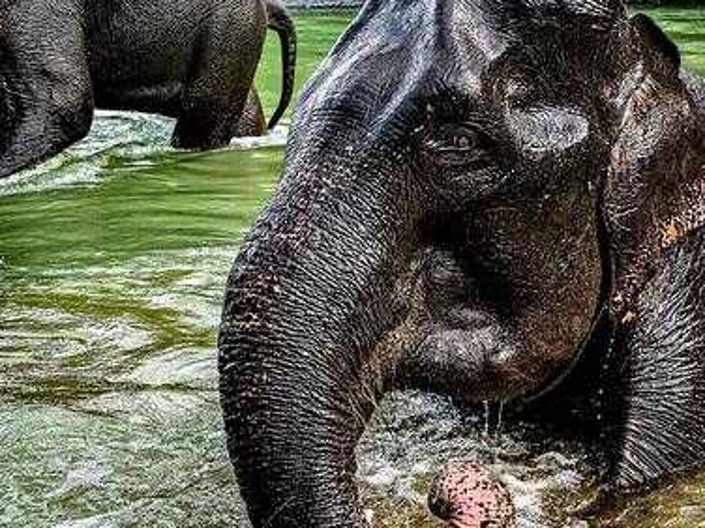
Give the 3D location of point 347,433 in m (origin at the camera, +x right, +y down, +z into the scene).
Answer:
(-0.01, 0.29, 2.09)

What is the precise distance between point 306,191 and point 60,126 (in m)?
5.26

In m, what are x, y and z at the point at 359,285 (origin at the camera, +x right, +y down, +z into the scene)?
(0.01, 0.04, 2.14)

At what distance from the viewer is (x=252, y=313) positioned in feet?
6.81

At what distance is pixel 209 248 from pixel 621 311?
3.05 meters

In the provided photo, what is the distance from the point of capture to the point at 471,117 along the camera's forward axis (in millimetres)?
2236

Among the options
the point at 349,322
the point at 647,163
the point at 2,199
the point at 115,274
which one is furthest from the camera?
the point at 2,199

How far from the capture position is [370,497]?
2807 millimetres

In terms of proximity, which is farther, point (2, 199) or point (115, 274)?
point (2, 199)

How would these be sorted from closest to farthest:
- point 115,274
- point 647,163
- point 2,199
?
point 647,163 → point 115,274 → point 2,199

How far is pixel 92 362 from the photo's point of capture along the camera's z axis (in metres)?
3.83

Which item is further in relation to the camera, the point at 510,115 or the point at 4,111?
the point at 4,111

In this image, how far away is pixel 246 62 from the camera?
8194mm

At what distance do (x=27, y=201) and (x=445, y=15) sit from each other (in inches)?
186

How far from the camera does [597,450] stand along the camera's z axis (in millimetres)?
2825

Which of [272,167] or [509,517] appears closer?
[509,517]

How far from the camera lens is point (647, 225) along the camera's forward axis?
2.58 metres

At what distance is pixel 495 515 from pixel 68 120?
549 centimetres

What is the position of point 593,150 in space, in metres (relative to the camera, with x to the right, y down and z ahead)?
(0.50, -0.23, 2.44)

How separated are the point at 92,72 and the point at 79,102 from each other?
18.1 inches

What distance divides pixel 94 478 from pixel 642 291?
4.50 feet

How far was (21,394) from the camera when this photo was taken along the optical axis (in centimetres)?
353

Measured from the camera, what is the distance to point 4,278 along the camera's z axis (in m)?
4.92
